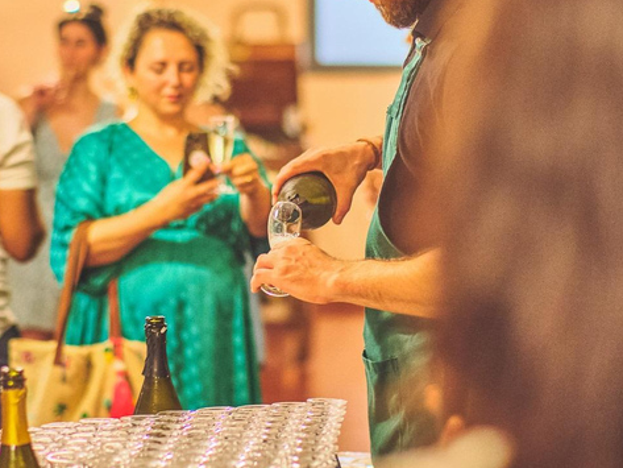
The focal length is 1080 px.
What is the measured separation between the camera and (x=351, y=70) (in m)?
8.76

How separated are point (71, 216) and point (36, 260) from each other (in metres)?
1.23

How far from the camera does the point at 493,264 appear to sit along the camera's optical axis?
0.65 metres

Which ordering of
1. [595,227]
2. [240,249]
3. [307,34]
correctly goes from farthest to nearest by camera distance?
[307,34] > [240,249] > [595,227]

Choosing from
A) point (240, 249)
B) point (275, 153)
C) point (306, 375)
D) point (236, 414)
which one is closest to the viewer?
point (236, 414)

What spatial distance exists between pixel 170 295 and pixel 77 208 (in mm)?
337

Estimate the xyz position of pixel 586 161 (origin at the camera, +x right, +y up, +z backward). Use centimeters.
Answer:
(16, 4, -64)

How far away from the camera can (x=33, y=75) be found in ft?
14.8

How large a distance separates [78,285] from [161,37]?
73 cm

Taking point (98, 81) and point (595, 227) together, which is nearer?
point (595, 227)

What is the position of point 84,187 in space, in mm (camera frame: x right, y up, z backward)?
(-585, 119, -2770)

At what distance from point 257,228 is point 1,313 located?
0.86 metres

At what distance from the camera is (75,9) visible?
419cm

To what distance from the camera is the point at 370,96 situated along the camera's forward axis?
883cm

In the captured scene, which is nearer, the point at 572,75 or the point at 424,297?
the point at 572,75

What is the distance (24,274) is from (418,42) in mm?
2561

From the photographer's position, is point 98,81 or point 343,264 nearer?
point 343,264

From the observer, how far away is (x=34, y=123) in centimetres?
391

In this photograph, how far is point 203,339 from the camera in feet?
8.86

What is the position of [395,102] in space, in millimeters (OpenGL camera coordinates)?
(131, 205, -1695)

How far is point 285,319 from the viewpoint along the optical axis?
23.1 ft

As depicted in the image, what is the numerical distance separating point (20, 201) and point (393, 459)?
1.80m

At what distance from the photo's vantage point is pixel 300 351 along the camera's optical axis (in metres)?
6.59
